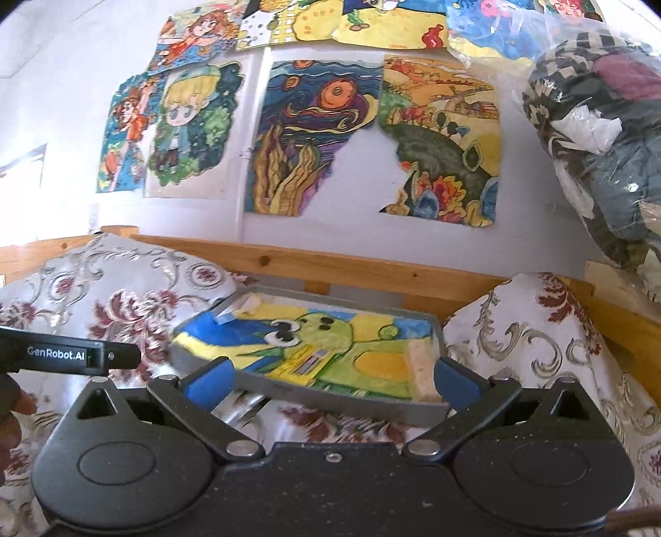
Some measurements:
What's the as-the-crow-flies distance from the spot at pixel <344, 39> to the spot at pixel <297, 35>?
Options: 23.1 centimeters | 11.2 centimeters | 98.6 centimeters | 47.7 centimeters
11.2 centimeters
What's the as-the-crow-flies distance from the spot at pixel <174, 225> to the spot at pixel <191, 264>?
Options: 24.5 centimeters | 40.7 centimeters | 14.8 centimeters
24.5 centimeters
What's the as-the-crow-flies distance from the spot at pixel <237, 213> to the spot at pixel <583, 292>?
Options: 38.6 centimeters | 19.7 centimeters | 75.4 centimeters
75.4 centimeters
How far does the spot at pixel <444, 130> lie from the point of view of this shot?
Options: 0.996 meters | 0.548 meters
0.548 meters
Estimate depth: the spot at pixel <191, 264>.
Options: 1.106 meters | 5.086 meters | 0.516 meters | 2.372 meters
0.516 meters
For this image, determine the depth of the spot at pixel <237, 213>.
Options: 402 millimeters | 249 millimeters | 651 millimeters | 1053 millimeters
651 millimeters
